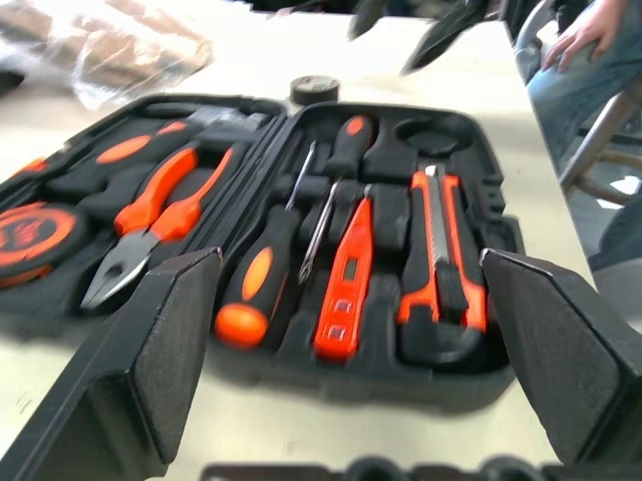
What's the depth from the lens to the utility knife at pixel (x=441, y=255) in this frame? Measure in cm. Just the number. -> 19.7
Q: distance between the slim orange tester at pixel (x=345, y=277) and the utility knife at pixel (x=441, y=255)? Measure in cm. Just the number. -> 5.0
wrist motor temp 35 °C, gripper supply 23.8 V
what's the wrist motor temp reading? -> The wrist motor is at 35 °C.
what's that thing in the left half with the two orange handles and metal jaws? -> It's a pair of pliers with orange and black handles.
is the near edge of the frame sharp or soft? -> Soft and out of focus
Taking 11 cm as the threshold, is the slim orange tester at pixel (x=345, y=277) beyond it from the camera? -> Yes
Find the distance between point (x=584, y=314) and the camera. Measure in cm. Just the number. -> 6.7
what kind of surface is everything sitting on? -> A pale cream tabletop
